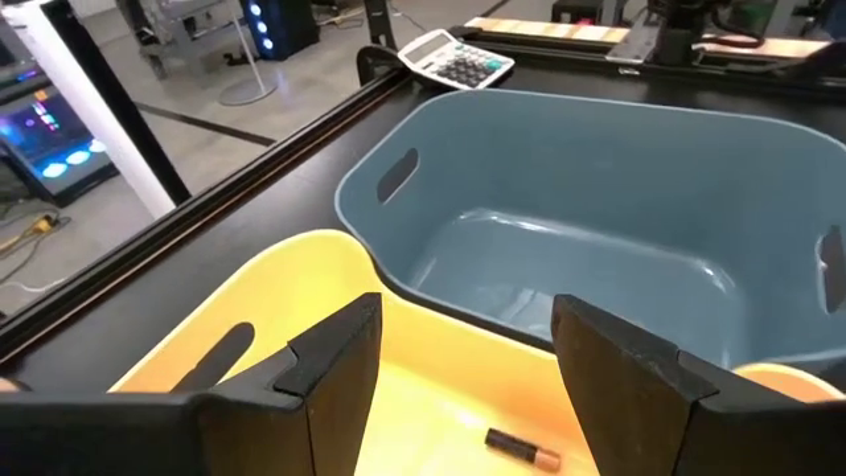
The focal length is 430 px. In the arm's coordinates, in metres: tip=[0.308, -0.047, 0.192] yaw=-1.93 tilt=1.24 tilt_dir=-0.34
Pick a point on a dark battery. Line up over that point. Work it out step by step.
Dark battery: at (524, 448)
Where the gripper would land: below the image
Offset right in the image ≈ 0.035 m
Offset up in the image ≈ 0.048 m
Image right, in the arm's axes = (cos(yaw), sin(yaw)) = (cos(-1.93), sin(-1.93)) = (-0.352, -0.936)
Image up, in the arm's axes = (-sin(yaw), cos(yaw)) = (0.936, -0.352)
Move = offset right · image right + offset up · image up = 0.035 · (-0.352, -0.936) + 0.048 · (0.936, -0.352) = (0.033, -0.050) m
Goal = tip + move = (0.308, -0.047) + (0.033, -0.050) = (0.341, -0.097) m
Distance to move = √(0.033² + (-0.050)²) = 0.060 m
Lined up to begin with (within 0.02 m)? 0.060 ≥ 0.02, so no
